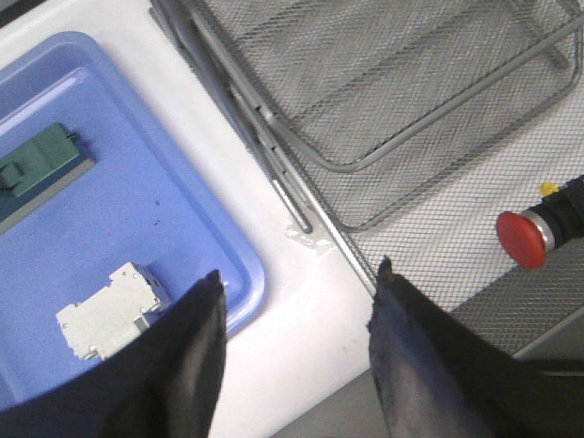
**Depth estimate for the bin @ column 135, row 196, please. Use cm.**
Estimated at 43.1 cm.

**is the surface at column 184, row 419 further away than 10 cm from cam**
No.

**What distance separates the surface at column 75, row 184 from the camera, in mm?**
Depth: 438 mm.

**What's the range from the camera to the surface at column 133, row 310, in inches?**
It's 14.7 in away.

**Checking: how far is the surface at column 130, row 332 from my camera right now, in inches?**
Somewhere near 14.6 in.

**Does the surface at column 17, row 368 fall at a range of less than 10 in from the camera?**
No.

